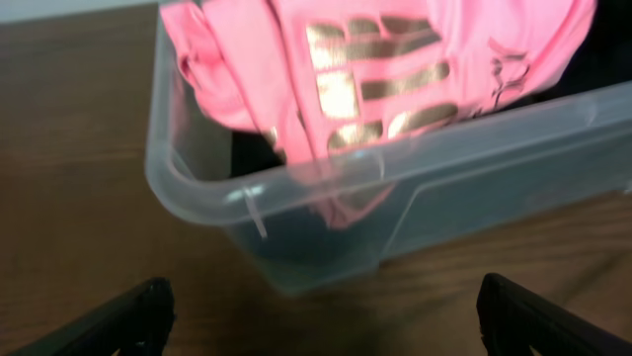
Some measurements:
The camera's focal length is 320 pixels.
The pink garment at (375, 59) is how far from the camera? Answer in a sentence.
It's roughly 13.6 centimeters from the lens.
How far apart are the pink garment at (375, 59) and the surface at (589, 161) in real space, point to point? Answer in a sentence.
I get 14.3 centimeters.
i need the depth for the surface at (36, 90)
Answer in a sentence.
That's 37.2 centimeters.
Find the distance between the surface at (118, 288) and the camera. Tell me briefly.
About 21.7 centimeters.
